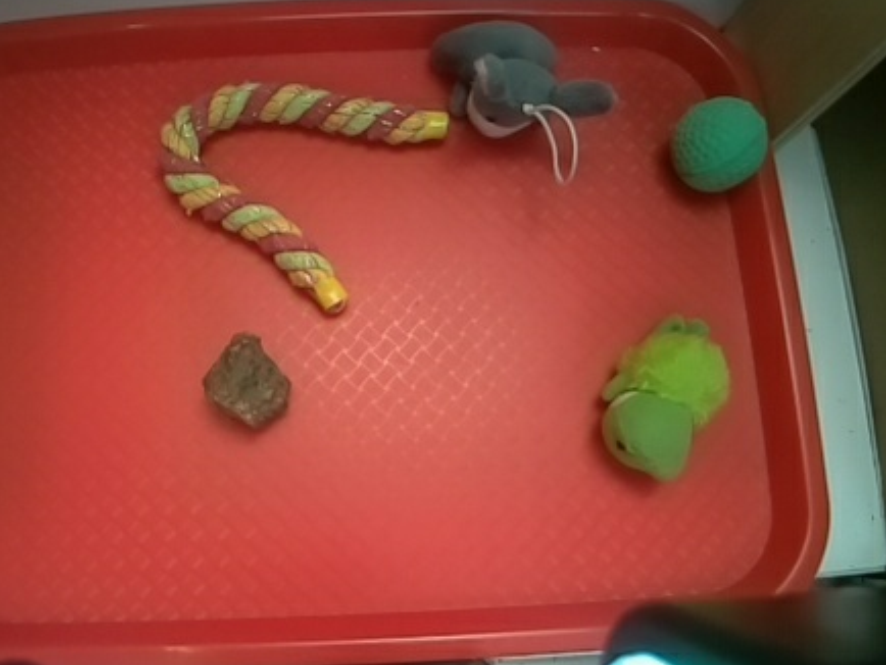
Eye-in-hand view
**If someone meant to list the grey plush mouse at [517, 80] and the green plush turtle at [666, 394] from right to left but mistakenly went left to right, which would they name first, the grey plush mouse at [517, 80] or the green plush turtle at [666, 394]?**
The grey plush mouse.

**Is it false that the teal ball at [719, 141] sits right of the photo's centre?**
No.

**If the camera can't move and both are equally far away, which of the red tray at [96, 545] or the teal ball at [719, 141] would need a more telephoto setting to fill the picture?**
The teal ball.

**Suppose a toy car drives from the teal ball at [719, 141] straight to the photo's right side. Does it have to cross the middle of the photo?**
No.

**In pixel coordinates with the origin at the top-left and y increasing downward, which has the smaller y value: the green plush turtle at [666, 394] or the grey plush mouse at [517, 80]?**
The grey plush mouse.

**Someone faces the lens and wants the grey plush mouse at [517, 80]. Starting from the green plush turtle at [666, 394], which way should they reach, their left or right?**
Right.

